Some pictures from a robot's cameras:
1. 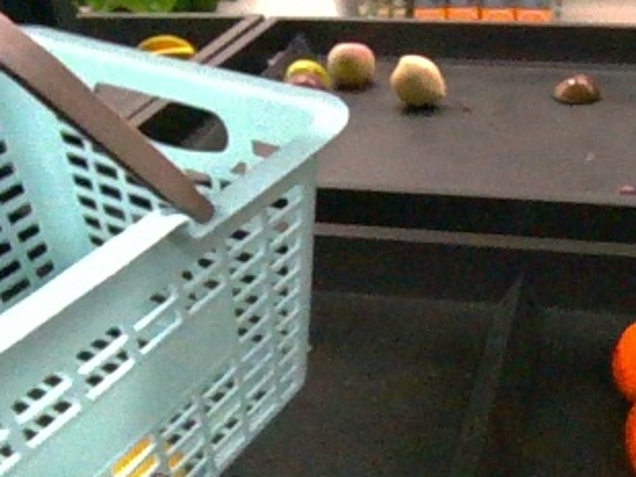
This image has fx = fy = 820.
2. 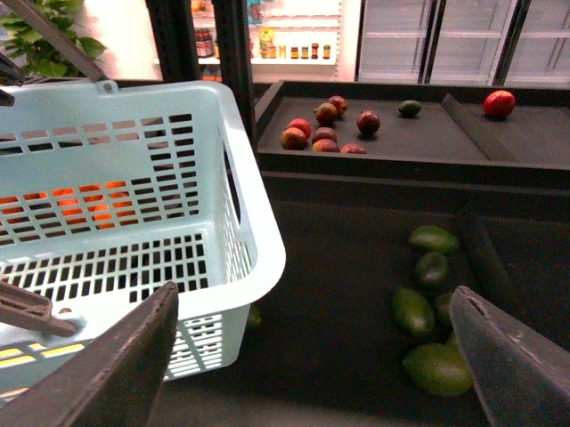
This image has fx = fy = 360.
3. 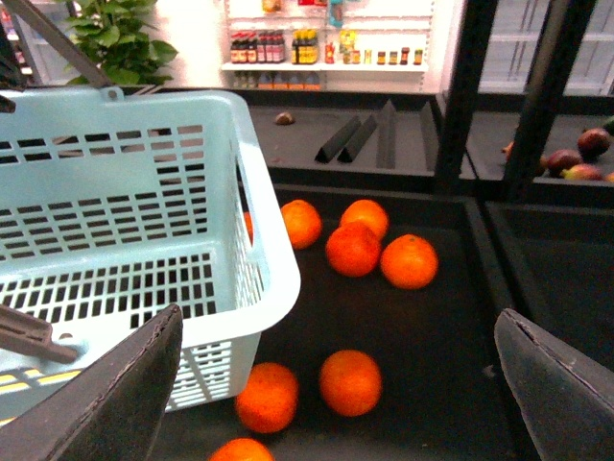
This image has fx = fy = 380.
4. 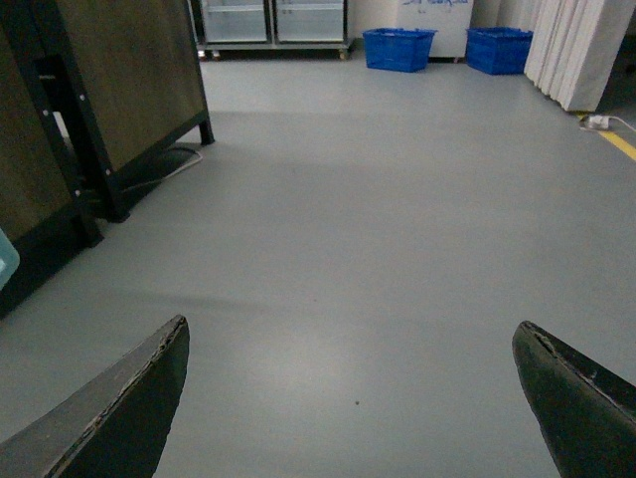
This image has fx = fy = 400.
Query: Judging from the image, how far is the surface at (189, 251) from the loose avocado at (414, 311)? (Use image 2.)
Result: Approximately 34.5 centimeters
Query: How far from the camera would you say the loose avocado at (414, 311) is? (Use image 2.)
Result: Approximately 53.6 centimeters
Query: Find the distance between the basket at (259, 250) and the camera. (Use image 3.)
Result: Approximately 25.5 centimeters
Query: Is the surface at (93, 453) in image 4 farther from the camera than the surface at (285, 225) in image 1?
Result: No
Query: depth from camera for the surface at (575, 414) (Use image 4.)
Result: Approximately 7.8 centimeters
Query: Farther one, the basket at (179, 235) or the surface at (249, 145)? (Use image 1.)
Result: The surface at (249, 145)
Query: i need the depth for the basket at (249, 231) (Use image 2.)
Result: Approximately 24.3 centimeters
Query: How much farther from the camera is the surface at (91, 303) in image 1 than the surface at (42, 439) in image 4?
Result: 24.8 centimeters
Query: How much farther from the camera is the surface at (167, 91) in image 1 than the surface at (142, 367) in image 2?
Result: 41.2 centimeters
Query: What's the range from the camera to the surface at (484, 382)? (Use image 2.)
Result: Approximately 8.6 centimeters
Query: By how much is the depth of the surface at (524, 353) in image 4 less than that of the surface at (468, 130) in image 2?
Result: 106.5 centimeters
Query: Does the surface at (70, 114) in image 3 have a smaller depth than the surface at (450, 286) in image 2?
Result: Yes
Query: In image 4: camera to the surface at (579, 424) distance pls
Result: Approximately 7.7 centimeters
